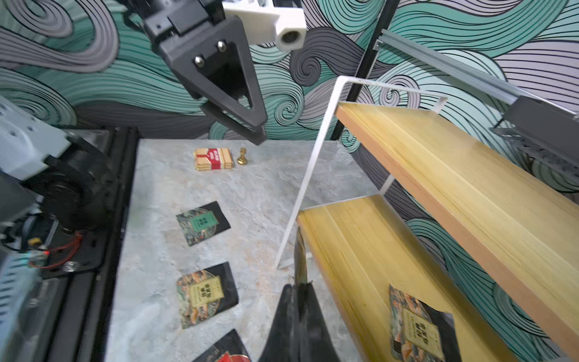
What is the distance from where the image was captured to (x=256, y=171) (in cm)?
59.5

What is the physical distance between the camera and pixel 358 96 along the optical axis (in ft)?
2.667

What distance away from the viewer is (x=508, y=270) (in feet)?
0.365

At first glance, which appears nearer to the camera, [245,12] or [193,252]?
[245,12]

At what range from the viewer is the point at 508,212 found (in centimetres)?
14.7

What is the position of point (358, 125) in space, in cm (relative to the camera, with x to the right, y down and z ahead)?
(6.0, -4.7, 19.3)

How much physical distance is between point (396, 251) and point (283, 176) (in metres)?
0.369

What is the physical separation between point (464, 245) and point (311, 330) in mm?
117

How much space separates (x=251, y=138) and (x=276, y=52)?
1.747 ft

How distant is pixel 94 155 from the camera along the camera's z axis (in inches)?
12.54

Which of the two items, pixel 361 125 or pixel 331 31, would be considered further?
pixel 331 31

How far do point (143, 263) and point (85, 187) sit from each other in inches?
5.80

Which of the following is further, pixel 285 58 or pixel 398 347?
pixel 285 58

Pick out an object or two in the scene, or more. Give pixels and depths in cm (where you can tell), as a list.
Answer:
- red-and-cream striped box (214, 159): 56.3 cm
- little gold pawn (242, 156): 58.9 cm
- tea bag (299, 250)

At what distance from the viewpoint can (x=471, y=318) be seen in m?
0.273

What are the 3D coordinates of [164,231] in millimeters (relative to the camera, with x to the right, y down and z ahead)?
(-261, 99, 406)

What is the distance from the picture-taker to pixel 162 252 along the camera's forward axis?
379 millimetres

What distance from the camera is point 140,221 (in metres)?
0.406
